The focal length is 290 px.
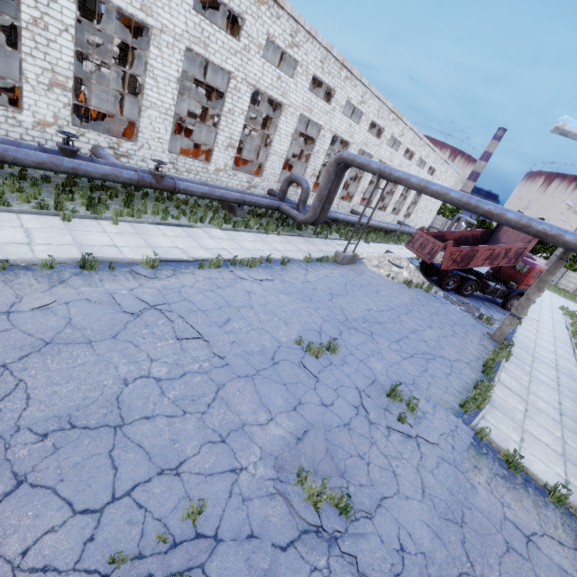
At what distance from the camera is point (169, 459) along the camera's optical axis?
4.14 meters

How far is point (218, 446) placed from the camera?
455cm

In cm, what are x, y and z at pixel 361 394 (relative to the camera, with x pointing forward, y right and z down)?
(682, 172, 250)

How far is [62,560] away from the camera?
9.66 feet

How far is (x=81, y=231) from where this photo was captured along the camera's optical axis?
349 inches

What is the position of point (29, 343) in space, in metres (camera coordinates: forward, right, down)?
(4.93, -4.43, 0.93)

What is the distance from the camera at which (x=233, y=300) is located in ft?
28.0

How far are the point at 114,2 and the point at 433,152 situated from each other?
125 feet

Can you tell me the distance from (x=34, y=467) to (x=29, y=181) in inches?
450

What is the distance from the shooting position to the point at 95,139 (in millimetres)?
14008

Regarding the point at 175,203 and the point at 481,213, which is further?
the point at 175,203

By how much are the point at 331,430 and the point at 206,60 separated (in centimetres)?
1875

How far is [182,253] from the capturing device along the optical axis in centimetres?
1003

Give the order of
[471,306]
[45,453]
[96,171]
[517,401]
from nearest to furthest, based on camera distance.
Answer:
1. [45,453]
2. [517,401]
3. [96,171]
4. [471,306]

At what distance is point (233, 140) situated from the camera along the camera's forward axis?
1875 centimetres

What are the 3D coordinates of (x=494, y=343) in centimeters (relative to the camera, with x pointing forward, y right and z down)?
(1376, 982, 260)

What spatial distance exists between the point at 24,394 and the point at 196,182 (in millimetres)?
13044

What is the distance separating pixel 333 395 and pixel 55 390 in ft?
16.8

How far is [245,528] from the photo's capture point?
374 cm

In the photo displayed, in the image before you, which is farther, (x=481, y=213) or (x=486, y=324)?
(x=486, y=324)

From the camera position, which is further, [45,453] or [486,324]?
[486,324]

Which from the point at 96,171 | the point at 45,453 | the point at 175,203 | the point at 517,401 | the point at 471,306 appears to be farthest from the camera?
the point at 471,306

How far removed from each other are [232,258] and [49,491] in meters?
8.32
